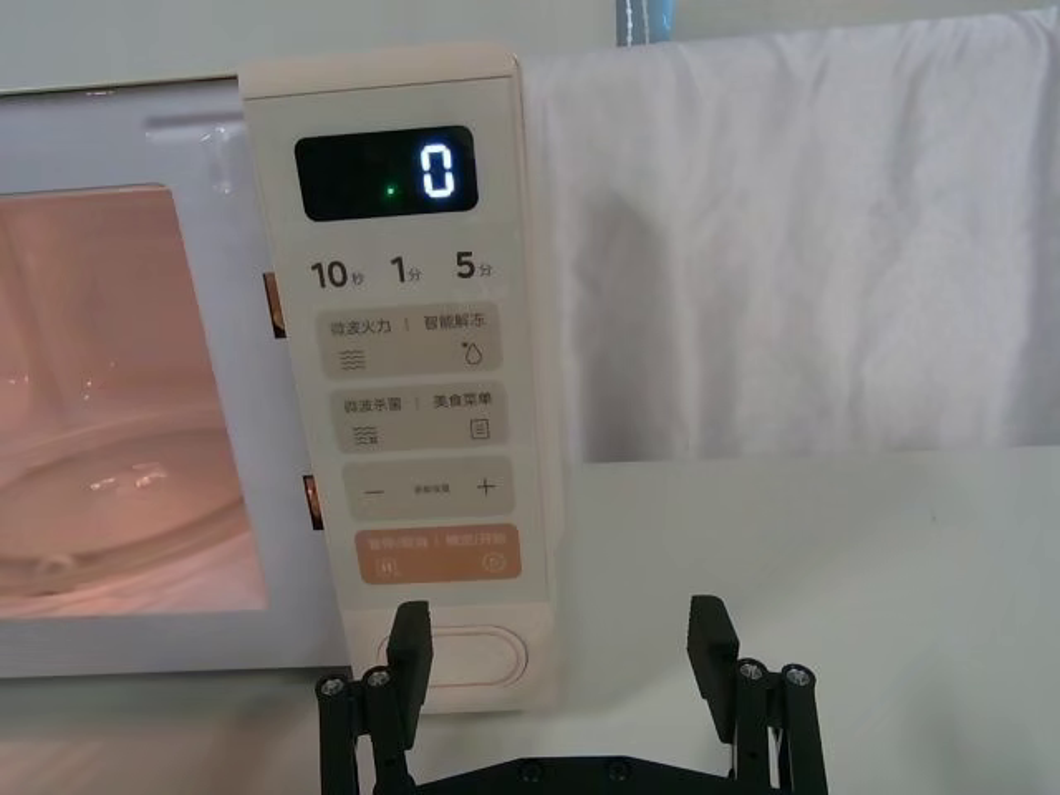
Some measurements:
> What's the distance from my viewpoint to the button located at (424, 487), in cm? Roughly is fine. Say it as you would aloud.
Twenty-three centimetres
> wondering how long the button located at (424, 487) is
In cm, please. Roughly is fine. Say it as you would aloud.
Six centimetres
